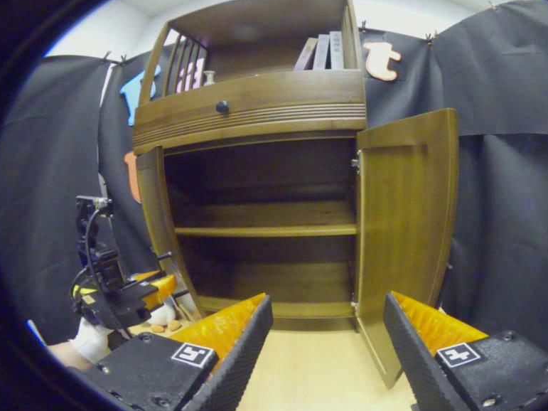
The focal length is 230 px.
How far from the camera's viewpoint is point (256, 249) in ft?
3.031

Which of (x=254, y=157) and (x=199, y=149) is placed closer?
(x=199, y=149)

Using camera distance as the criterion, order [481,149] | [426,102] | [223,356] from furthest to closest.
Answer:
[426,102] > [481,149] > [223,356]

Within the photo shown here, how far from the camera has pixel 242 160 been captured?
836mm

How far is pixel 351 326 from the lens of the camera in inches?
21.90

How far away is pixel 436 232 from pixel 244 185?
2.483 feet

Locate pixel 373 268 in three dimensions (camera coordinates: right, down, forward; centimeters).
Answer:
(17.3, 12.9, 36.0)

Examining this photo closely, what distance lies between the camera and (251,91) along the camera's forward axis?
0.409 m

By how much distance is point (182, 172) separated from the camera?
75.0 cm

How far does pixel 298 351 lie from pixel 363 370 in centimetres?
18.5

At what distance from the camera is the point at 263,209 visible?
0.707m

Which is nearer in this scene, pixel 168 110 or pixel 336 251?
pixel 168 110

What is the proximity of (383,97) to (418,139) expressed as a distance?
2.988 feet

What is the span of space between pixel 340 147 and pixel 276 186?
28.4 cm

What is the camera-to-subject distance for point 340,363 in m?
0.424

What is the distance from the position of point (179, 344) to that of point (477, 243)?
1.052m

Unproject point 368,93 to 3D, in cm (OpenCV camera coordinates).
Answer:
(39.8, -58.9, 84.9)

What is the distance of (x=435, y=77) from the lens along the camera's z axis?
0.762m

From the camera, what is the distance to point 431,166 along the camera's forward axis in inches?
6.08

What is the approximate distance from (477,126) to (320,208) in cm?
75.6

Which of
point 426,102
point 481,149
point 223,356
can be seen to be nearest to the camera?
point 223,356

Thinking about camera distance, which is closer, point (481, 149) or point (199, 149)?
point (199, 149)

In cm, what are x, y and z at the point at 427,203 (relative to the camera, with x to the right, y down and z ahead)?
(13.5, -0.2, 16.7)
